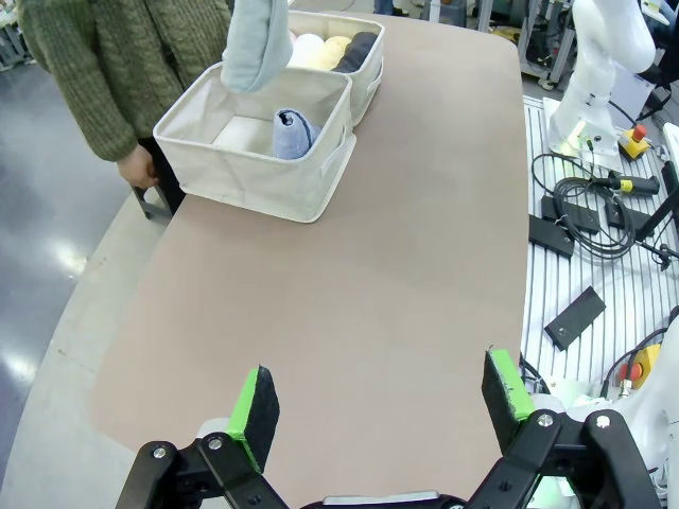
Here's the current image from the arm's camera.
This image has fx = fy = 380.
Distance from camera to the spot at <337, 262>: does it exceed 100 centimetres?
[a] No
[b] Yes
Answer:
[a] No
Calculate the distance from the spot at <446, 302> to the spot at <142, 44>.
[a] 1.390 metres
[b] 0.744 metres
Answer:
[b] 0.744 metres
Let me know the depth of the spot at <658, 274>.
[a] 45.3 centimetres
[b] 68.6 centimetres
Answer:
[b] 68.6 centimetres
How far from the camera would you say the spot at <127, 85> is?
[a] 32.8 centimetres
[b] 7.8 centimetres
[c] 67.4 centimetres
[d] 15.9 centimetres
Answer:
[c] 67.4 centimetres
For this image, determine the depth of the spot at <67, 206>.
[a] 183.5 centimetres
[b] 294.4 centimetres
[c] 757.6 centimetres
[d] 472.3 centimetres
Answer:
[a] 183.5 centimetres
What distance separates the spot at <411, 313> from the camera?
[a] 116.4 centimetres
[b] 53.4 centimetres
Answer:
[b] 53.4 centimetres
